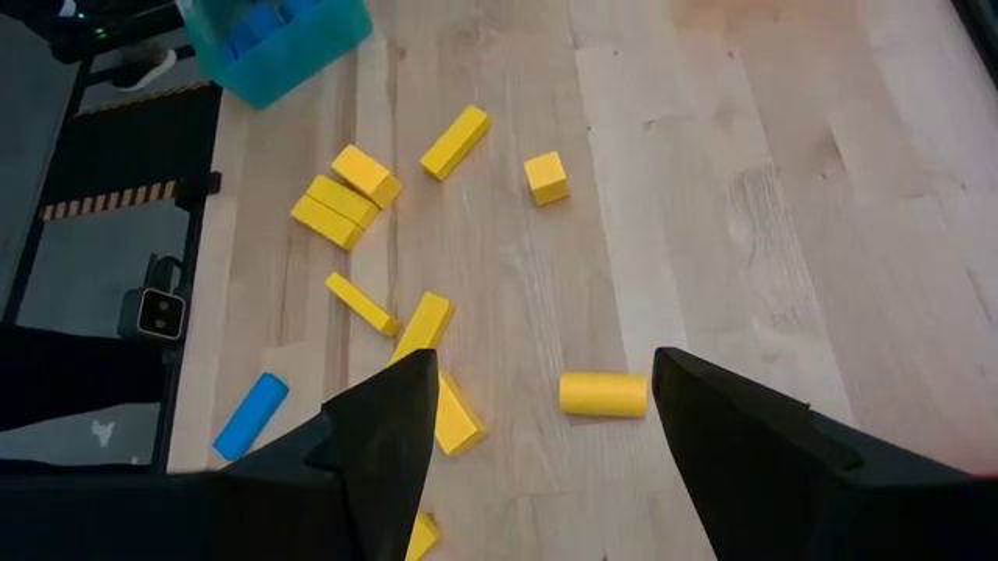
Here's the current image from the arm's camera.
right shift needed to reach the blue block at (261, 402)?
No.
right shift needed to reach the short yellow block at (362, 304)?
No.
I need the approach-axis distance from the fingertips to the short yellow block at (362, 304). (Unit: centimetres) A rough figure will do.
Approximately 30 cm.
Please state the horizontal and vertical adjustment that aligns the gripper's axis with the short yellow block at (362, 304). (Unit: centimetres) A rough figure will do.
13 cm left; 11 cm down.
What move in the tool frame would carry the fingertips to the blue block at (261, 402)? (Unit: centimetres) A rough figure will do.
22 cm left; 20 cm down; 28 cm forward.
